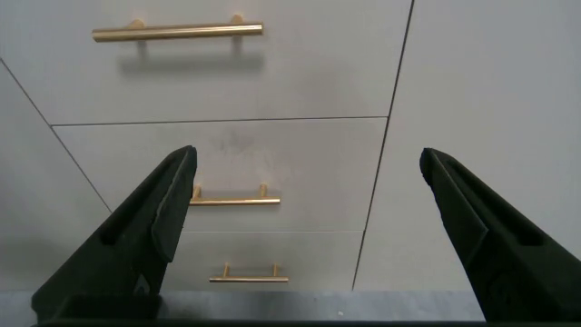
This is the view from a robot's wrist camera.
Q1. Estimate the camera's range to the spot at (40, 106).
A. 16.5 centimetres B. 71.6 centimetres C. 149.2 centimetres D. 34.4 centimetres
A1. D

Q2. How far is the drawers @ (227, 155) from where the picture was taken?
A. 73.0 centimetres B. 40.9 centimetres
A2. B

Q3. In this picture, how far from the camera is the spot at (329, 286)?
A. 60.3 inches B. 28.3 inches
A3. B

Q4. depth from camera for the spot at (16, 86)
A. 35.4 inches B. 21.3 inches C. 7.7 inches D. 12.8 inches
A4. D

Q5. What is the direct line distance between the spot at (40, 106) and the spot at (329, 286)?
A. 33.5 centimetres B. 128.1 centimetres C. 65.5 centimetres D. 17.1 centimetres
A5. C

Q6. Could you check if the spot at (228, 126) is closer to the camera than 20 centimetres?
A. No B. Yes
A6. A

